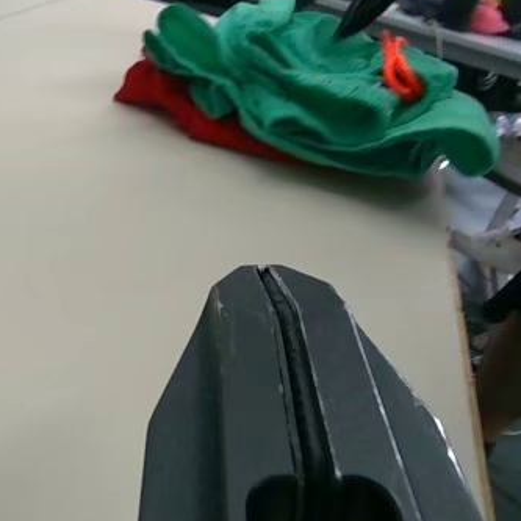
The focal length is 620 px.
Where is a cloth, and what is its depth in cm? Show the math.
Pixel: (309, 91)
Opposite edges: (158, 20), (494, 161)
Size in the image = sqrt((494 - 158)^2 + (161 - 20)^2) = 364 px
Real size: about 24.6 cm
Distance from the camera = focal length * real size / size in the image = 620 * 24.6 / 364 = 41.9 cm
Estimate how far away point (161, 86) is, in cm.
44.0
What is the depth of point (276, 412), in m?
0.06
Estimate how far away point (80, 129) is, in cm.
39.7
